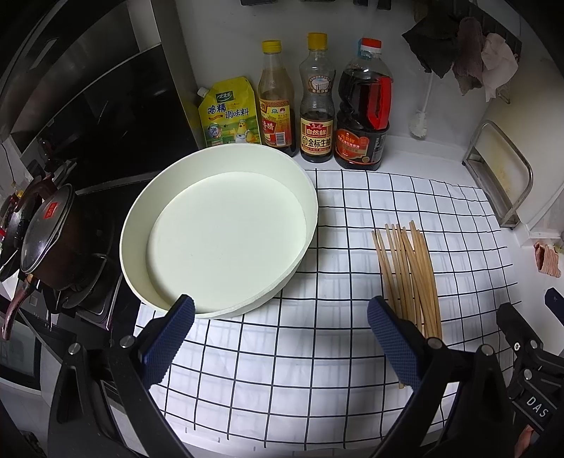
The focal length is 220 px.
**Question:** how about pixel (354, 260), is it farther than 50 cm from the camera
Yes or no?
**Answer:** No

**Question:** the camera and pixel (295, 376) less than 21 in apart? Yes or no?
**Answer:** Yes

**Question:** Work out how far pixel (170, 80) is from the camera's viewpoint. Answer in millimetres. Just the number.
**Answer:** 267

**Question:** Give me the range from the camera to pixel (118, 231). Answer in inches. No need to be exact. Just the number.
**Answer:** 13

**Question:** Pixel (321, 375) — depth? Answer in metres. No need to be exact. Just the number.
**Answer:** 0.22

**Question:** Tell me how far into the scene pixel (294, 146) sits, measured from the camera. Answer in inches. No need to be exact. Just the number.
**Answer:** 17

